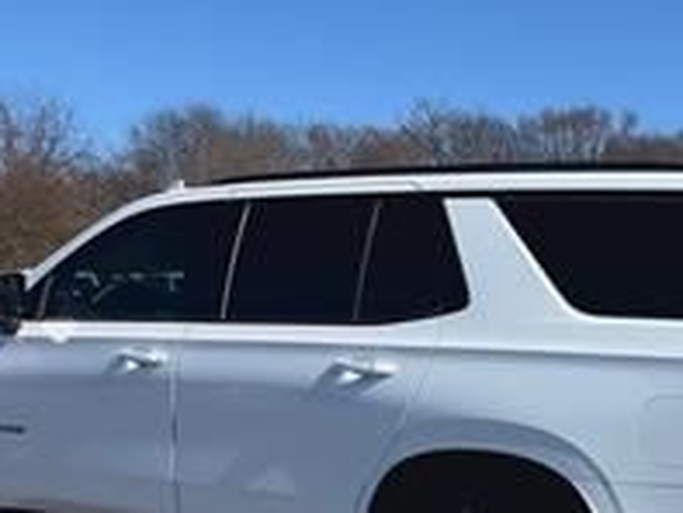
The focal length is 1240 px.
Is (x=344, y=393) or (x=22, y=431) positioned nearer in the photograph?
(x=344, y=393)

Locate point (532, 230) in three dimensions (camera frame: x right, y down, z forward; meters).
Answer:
(0.69, -0.09, 4.50)

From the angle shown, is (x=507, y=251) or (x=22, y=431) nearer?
(x=507, y=251)

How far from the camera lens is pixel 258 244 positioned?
527 centimetres

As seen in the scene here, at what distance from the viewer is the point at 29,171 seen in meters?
35.1

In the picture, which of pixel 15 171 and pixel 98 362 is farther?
pixel 15 171

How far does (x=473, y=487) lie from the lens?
440 centimetres

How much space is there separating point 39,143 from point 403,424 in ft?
108

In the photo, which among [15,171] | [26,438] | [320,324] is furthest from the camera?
[15,171]

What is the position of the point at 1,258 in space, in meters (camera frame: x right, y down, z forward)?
(-9.10, 0.12, 34.49)

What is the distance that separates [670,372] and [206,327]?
2.07 metres

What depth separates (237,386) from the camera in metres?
5.03

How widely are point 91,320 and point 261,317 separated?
39.8 inches

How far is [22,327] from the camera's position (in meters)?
5.93

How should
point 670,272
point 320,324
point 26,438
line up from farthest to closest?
point 26,438
point 320,324
point 670,272

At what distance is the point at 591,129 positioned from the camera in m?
66.7

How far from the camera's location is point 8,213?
34.7 m

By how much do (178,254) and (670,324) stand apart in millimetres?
2309

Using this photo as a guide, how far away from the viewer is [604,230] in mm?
4368

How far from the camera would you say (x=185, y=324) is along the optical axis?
5340mm

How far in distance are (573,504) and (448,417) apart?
54cm

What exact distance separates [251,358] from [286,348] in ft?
0.56

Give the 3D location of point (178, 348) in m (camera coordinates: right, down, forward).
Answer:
(-0.68, 0.39, 5.28)
